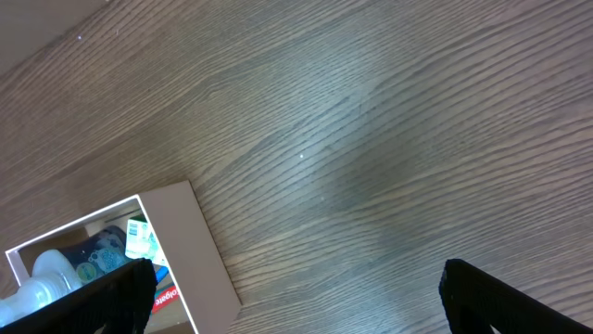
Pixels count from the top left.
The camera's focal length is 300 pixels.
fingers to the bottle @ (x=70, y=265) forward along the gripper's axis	18.4 cm
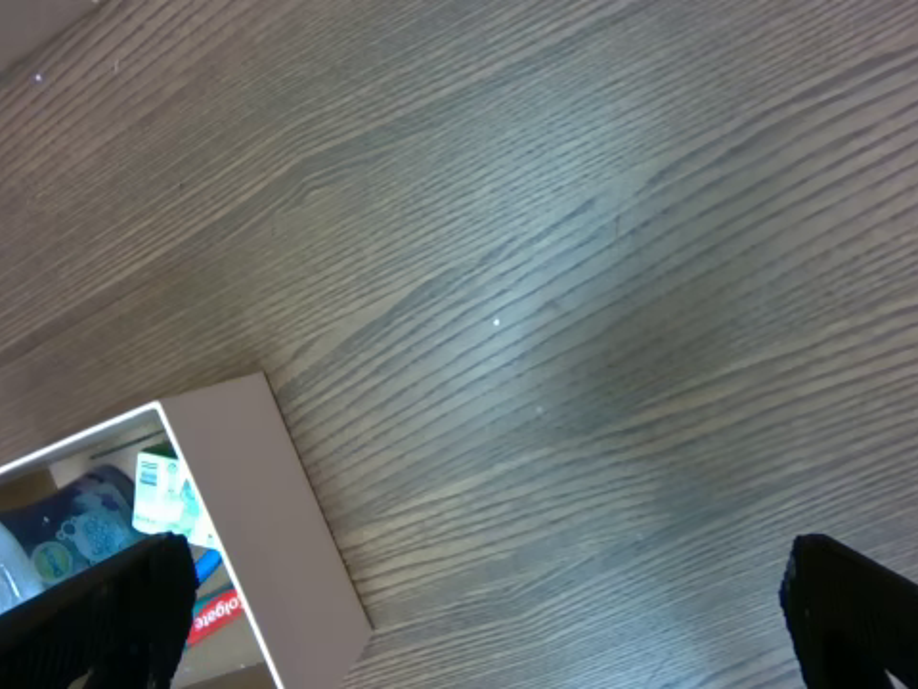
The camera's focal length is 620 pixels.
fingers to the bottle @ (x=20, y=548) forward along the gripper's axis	18.4 cm
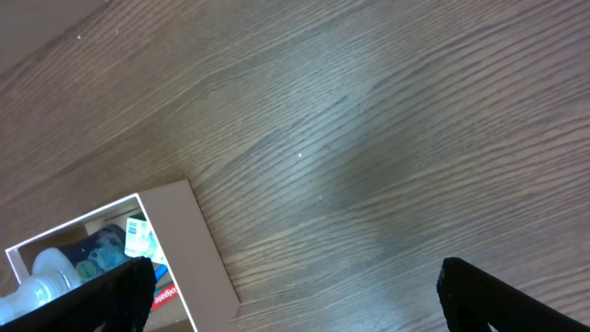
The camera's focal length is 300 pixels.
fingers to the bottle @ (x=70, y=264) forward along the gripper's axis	18.5 cm
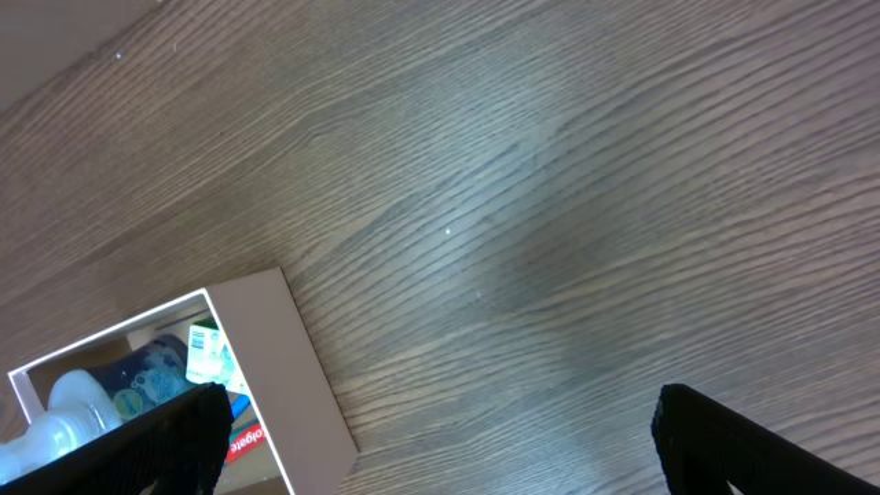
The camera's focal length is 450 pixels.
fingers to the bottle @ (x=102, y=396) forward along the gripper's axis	18.2 cm
